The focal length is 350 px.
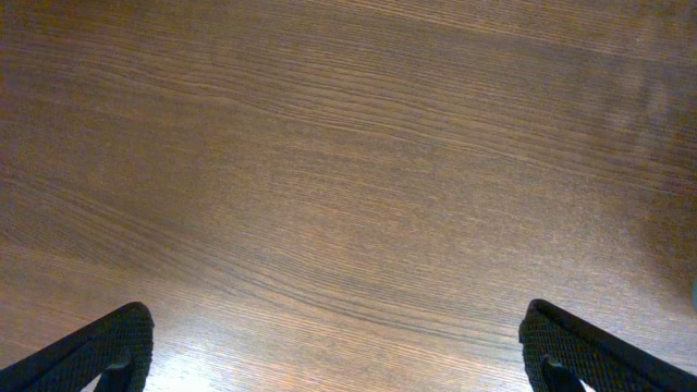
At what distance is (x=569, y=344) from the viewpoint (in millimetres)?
69

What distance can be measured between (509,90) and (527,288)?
170mm

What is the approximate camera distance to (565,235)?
11.74 inches

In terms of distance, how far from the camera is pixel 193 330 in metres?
0.330

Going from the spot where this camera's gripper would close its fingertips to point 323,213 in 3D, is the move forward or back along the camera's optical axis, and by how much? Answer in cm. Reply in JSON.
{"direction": "forward", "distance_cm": 22.3}

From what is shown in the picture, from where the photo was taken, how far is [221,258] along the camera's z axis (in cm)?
32.7

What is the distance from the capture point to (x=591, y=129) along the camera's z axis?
296mm

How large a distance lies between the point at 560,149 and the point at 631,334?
0.166 meters

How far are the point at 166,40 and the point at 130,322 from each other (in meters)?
0.333

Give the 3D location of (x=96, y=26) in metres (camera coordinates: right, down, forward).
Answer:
(-0.245, -0.165, 0.338)

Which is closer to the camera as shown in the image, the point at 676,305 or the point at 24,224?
the point at 676,305

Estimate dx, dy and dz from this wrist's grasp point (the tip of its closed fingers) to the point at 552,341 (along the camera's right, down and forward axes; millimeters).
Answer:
(43, -4, -23)

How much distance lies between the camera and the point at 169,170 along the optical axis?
0.332m

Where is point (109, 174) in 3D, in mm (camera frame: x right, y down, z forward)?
(-231, -21, 338)

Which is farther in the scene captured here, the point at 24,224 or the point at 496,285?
the point at 24,224

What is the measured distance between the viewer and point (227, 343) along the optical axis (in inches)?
12.86

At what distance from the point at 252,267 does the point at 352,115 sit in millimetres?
165

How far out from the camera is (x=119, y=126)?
33.7cm

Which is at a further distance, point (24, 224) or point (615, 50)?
point (24, 224)

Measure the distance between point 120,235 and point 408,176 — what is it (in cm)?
27.9

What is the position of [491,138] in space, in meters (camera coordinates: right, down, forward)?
(0.122, -0.050, 0.304)

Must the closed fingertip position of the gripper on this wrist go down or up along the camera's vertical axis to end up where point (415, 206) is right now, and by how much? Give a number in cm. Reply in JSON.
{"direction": "up", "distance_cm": 2.6}

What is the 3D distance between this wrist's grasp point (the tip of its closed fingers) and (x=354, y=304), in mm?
229

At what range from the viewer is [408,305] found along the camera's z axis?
31.1 cm

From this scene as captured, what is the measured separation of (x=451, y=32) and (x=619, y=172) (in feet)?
0.607
